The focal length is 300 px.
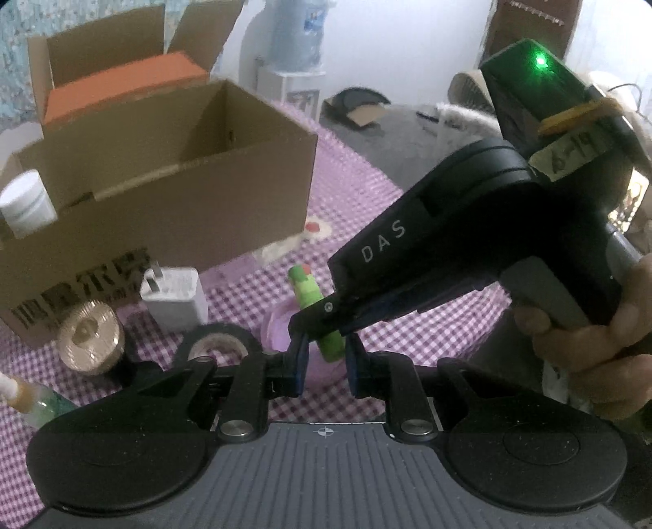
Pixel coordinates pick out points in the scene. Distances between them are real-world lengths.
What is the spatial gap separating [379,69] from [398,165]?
878 millimetres

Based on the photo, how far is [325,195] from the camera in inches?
14.18

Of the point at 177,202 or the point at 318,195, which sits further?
the point at 318,195

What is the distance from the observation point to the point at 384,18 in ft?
4.668

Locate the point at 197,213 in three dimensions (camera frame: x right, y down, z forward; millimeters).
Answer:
(-97, -41, 214)

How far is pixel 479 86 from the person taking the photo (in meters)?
0.566

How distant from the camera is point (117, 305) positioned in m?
0.218

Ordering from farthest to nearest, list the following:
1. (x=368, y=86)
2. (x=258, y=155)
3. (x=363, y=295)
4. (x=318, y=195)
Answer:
(x=368, y=86) → (x=318, y=195) → (x=258, y=155) → (x=363, y=295)

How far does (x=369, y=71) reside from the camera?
1702 mm

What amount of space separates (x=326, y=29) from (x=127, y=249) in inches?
68.64

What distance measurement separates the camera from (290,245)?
297 millimetres

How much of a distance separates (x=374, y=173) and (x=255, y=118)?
18.5 cm

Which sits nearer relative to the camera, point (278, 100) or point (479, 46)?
point (278, 100)

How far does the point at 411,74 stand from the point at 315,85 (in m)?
1.071

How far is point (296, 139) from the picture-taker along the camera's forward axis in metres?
0.222

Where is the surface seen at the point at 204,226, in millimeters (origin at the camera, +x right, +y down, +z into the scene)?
(-96, -33, 227)

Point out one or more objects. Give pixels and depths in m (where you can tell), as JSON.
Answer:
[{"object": "tube", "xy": [311, 293]}, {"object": "gold-lidded jar", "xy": [89, 337], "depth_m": 0.159}, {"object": "white charger", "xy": [175, 296], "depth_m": 0.189}, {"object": "black tape roll", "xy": [215, 346], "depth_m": 0.213}, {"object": "open cardboard box", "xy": [183, 195], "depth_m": 0.195}, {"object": "dropper bottle", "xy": [32, 402]}]

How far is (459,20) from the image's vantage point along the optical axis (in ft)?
5.495
